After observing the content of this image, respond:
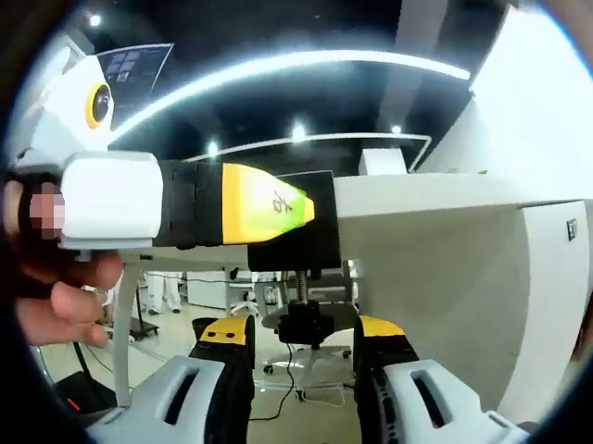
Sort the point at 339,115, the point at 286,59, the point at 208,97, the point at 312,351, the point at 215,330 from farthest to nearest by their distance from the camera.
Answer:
the point at 339,115, the point at 208,97, the point at 286,59, the point at 312,351, the point at 215,330

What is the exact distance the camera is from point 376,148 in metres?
3.41

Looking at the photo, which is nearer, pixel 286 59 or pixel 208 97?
pixel 286 59

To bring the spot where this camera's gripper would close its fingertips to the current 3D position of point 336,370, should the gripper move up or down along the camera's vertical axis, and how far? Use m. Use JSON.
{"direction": "down", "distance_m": 0.803}

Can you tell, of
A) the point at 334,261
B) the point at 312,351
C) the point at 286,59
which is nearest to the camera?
the point at 334,261

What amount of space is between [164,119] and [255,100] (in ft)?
5.30

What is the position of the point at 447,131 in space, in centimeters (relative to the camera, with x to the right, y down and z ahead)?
(252.6, -162.8, 252.8)

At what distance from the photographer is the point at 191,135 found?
281.7 centimetres

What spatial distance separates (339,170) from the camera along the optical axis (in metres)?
4.29

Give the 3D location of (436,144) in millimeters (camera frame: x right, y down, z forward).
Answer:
(2566, -1540, 2997)

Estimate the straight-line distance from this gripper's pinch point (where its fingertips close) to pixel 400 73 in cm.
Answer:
307.3

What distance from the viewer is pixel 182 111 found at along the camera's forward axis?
2.26m

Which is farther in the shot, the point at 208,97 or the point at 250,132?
the point at 250,132

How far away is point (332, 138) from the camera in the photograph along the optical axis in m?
3.15

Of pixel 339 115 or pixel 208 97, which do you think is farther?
pixel 339 115

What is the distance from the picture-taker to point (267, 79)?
6.848ft

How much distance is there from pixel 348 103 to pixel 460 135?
1.92 m

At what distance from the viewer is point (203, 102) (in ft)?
7.31

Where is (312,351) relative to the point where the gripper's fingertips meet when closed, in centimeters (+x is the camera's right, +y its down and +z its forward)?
(3.0, 76.4, 92.0)

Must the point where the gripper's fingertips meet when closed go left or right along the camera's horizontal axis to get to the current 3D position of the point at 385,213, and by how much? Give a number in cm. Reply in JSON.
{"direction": "right", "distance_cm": 3.3}

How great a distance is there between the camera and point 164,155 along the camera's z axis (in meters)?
3.12

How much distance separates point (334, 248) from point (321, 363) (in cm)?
124.7

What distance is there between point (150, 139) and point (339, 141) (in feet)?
11.90

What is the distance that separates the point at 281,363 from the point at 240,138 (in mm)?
3410

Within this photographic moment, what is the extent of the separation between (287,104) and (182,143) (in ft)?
6.92

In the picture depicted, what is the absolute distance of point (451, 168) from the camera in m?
2.59

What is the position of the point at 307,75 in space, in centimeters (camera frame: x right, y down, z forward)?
(1.4, -199.2, 209.0)
